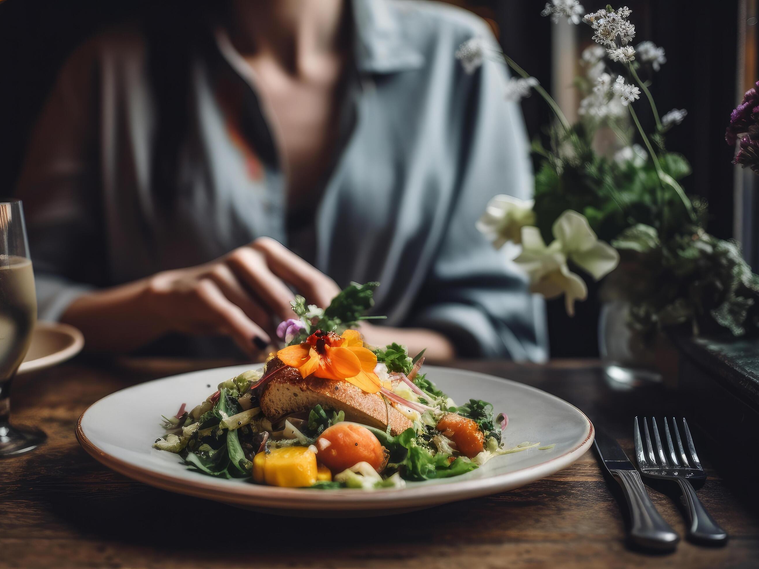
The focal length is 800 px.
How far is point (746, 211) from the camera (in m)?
0.780
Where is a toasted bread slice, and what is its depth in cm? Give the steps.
Position in the image: (327, 396)
Opposite edges: (262, 384), (409, 421)
Size in pixels = sqrt((409 - 262)^2 + (421 - 384)^2) = 152 px
True size: about 8.4 cm
Distance = focal length * true size / size in pixels = 800 * 8.4 / 152 = 44.2 cm
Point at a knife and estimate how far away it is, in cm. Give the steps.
Position in the image: (635, 498)
Opposite edges: (599, 433), (665, 550)
Size in pixels = sqrt((665 - 599)^2 + (550 - 433)^2) = 134 px
True size: about 6.3 cm
Distance = focal length * true size / size in pixels = 800 * 6.3 / 134 = 37.6 cm
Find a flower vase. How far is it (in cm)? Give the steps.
Position in the image: (622, 338)
Opposite edges: (608, 274), (635, 385)
Size in pixels = sqrt((635 - 608)^2 + (385 - 274)^2) = 114 px
True size: about 8.9 cm
Distance = focal length * true size / size in pixels = 800 * 8.9 / 114 = 62.5 cm
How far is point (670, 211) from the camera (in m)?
0.599
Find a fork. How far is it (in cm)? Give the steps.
Position in the image: (678, 475)
Opposite edges: (644, 416), (716, 543)
Size in pixels = sqrt((716 - 644)^2 + (543 - 416)^2) = 146 px
True size: about 7.7 cm
Distance = focal length * true size / size in pixels = 800 * 7.7 / 146 = 42.2 cm
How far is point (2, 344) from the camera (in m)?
0.480
